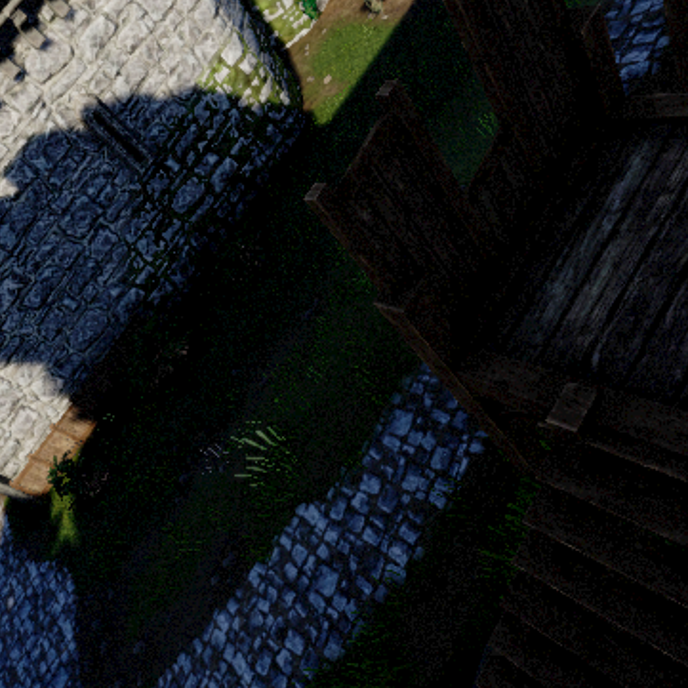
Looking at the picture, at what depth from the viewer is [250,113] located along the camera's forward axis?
1910 centimetres

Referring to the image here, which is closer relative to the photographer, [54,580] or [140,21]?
[54,580]

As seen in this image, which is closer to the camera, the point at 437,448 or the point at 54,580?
the point at 437,448

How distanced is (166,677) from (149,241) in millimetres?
11748

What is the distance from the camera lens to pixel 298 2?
77.2ft

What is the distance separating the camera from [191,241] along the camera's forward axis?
738 inches

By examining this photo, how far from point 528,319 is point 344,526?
18.6ft

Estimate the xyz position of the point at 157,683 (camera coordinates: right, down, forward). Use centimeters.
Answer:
(-364, 656, 1130)

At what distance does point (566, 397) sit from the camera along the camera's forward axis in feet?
15.4

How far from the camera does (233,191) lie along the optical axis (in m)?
19.3

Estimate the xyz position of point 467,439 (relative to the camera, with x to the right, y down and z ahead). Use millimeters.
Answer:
(1754, 1407, 8930)

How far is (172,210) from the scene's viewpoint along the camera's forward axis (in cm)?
1810

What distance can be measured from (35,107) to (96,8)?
2.99 metres

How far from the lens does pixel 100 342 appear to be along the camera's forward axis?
17516 mm

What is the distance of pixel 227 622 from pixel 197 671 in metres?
1.08

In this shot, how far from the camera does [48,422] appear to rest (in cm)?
1699

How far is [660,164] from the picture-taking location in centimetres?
574

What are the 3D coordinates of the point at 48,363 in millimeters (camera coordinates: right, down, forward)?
(-8370, 571, 16635)

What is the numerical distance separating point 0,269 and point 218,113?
7.74 meters

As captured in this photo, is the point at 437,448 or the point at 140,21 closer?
the point at 437,448

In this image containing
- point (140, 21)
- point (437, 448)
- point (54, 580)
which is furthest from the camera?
point (140, 21)

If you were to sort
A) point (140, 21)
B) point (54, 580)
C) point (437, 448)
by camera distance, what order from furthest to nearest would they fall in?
point (140, 21) > point (54, 580) > point (437, 448)

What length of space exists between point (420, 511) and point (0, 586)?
13.5m
